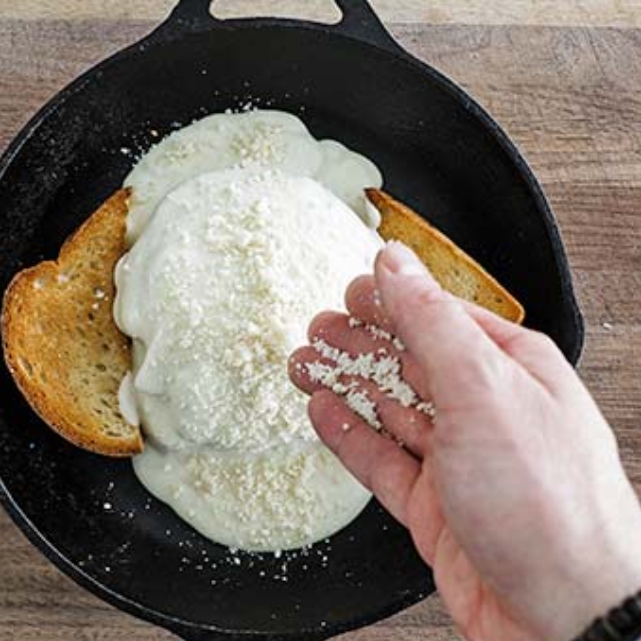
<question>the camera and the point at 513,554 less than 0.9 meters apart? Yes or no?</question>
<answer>Yes.</answer>
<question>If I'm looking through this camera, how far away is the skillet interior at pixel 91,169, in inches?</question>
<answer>32.4 inches.</answer>
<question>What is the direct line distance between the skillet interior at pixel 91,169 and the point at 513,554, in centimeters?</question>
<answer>29.7 centimeters.</answer>
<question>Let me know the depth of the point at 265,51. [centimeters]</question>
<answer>80.5 centimeters.</answer>
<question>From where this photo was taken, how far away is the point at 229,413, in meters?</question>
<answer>0.767 meters.</answer>
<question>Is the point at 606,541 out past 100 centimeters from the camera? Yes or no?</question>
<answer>No.</answer>
